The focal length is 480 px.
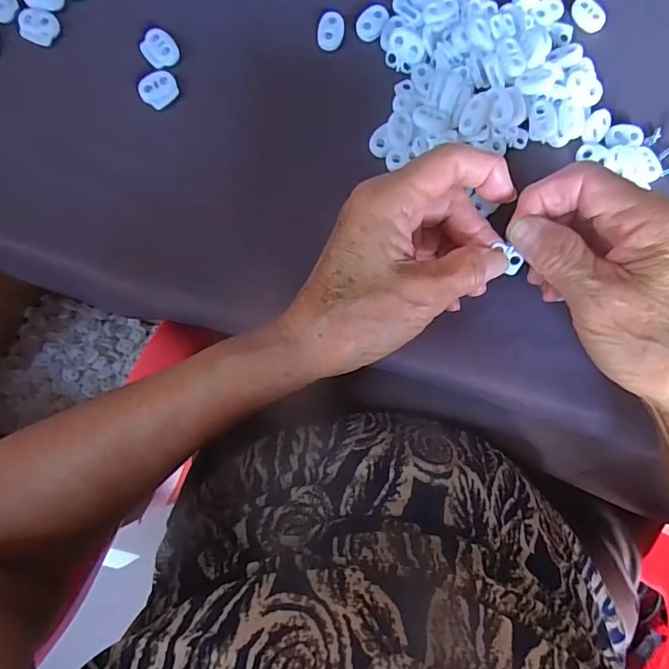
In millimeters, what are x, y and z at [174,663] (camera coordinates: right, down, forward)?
(-56, 117, 158)

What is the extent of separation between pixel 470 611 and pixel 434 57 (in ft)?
1.029

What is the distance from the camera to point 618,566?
13.25 inches

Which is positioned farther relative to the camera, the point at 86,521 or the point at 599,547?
the point at 599,547

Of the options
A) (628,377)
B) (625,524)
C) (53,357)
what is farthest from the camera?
(53,357)

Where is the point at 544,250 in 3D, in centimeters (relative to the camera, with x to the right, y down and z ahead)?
(10.2, -3.8, 22.9)

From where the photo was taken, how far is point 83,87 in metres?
0.329

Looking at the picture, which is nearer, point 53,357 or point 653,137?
point 653,137

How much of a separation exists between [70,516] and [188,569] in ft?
0.234

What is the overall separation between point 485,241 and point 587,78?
0.142m

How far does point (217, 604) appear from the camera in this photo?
18.6 centimetres

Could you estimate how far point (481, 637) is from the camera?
18.4 centimetres

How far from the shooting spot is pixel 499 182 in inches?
9.40

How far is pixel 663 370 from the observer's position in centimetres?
20.0

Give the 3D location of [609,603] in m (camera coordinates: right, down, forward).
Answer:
(0.188, 0.184, 0.288)

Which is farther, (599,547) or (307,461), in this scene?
(599,547)

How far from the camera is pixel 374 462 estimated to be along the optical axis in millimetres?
279

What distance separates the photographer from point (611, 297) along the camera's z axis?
0.678ft

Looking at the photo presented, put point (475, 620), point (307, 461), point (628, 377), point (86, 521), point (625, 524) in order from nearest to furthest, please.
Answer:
point (475, 620) < point (628, 377) < point (86, 521) < point (307, 461) < point (625, 524)

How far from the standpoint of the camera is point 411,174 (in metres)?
0.222

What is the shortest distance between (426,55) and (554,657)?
1.114 ft

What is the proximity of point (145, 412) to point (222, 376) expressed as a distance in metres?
0.043

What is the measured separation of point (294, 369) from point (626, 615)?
342mm
